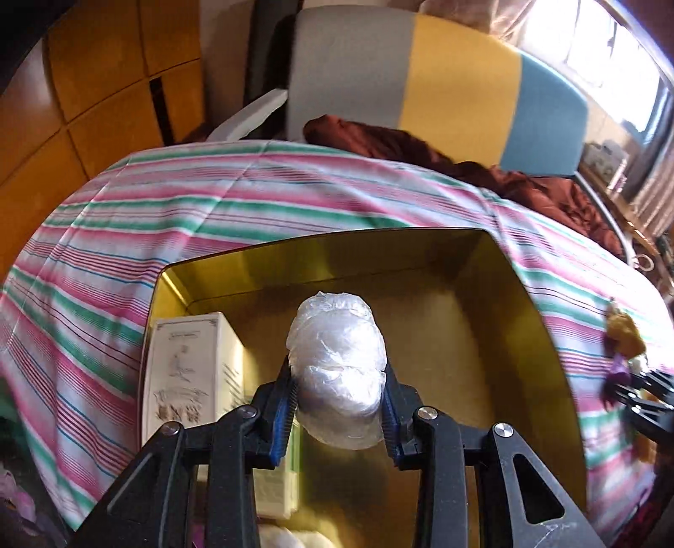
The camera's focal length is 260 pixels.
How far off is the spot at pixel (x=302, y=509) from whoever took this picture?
0.122 m
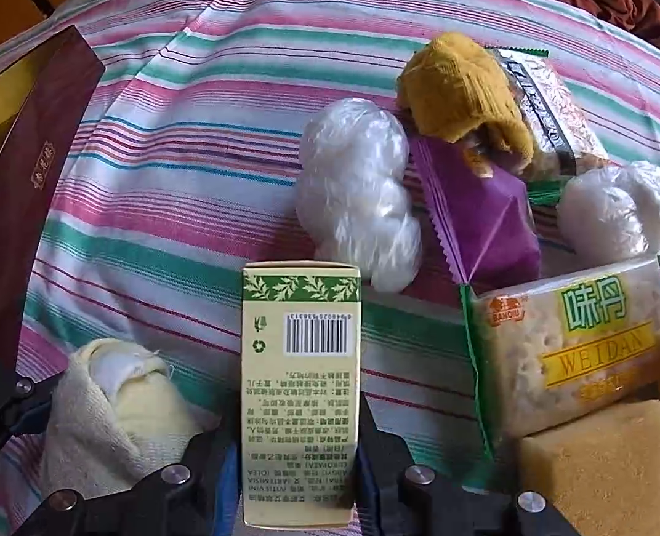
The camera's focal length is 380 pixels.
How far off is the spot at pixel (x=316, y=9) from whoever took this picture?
0.237 m
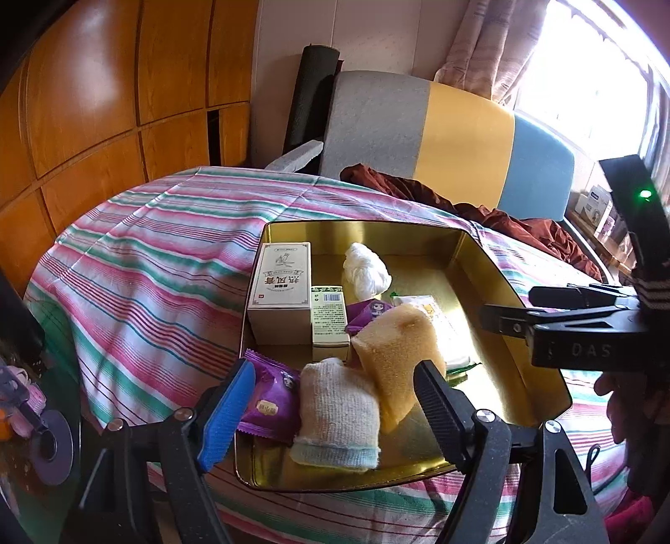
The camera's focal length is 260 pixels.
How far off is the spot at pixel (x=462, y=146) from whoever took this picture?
0.784 m
